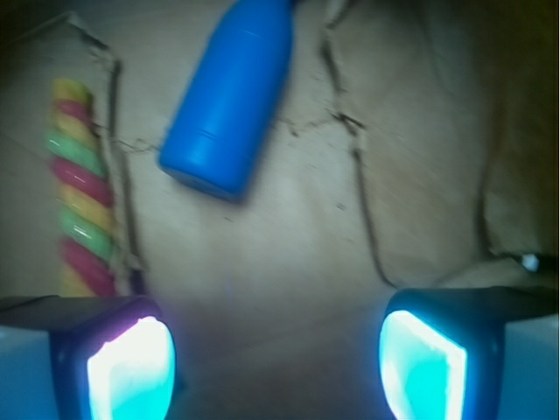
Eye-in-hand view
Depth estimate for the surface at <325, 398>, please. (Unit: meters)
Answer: 0.112m
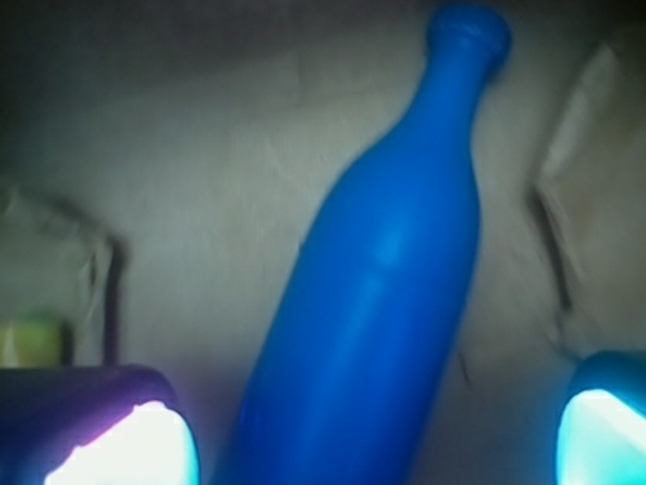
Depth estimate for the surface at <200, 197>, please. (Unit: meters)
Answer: 0.109m
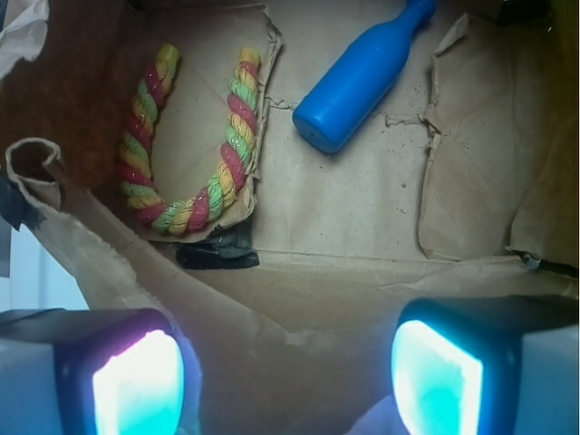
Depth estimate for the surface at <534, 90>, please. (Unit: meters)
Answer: 0.155m
